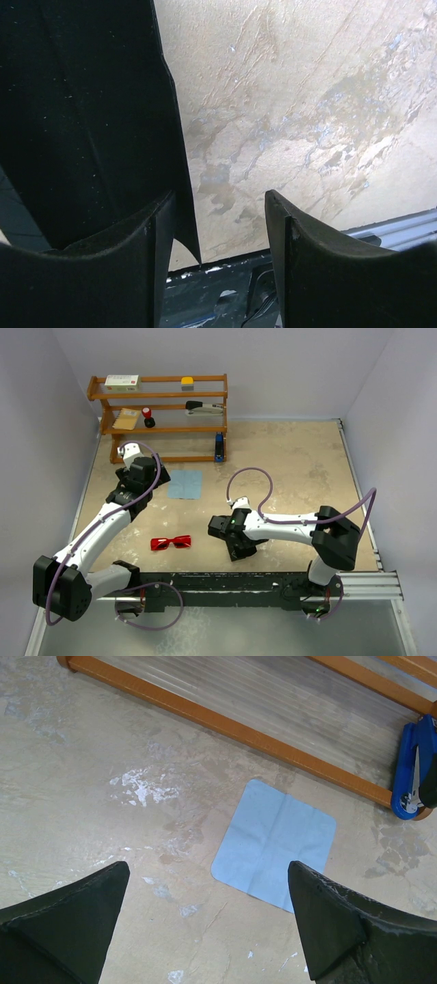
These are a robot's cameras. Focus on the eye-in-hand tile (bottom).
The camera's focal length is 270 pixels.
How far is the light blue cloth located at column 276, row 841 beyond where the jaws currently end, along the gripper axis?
Roughly 12.4 cm

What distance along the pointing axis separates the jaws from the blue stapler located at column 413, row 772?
Roughly 20.4 cm

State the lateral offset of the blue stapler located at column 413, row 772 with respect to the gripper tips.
Right: 26.7 cm

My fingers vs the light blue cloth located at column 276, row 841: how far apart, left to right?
Right: 7.7 cm

